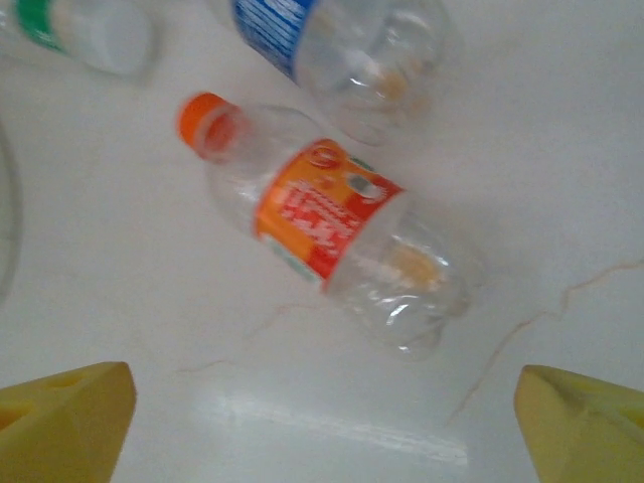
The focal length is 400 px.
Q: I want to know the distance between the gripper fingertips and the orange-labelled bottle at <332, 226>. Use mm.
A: 66
